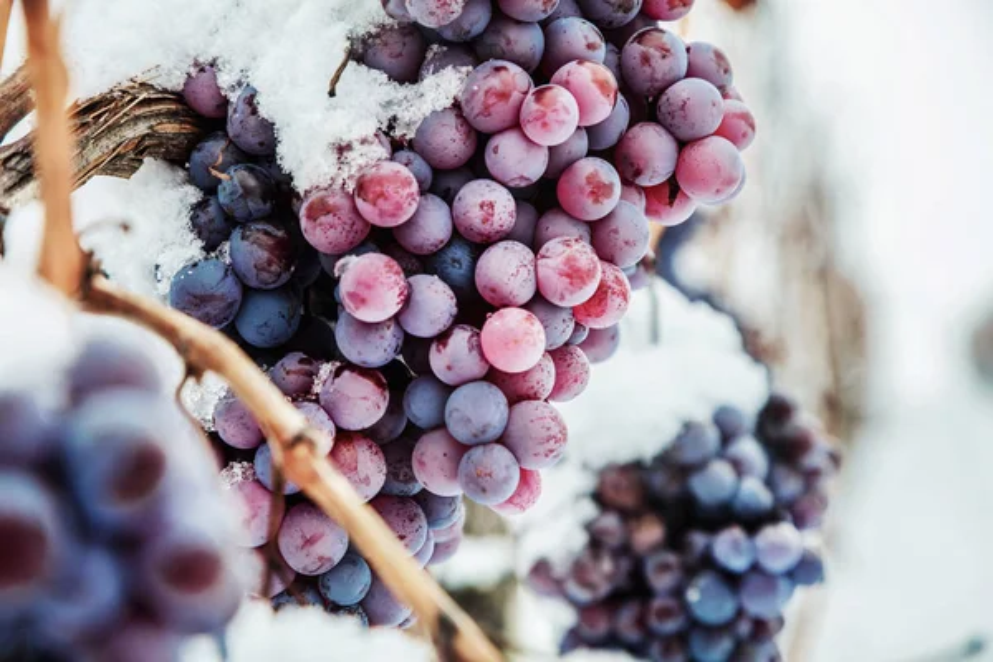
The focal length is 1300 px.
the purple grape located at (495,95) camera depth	10 inches
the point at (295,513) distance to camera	10 inches
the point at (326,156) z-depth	10 inches
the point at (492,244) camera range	10 inches
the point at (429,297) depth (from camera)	10 inches
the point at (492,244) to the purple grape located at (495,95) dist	1 inch
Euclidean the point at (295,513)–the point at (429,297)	2 inches
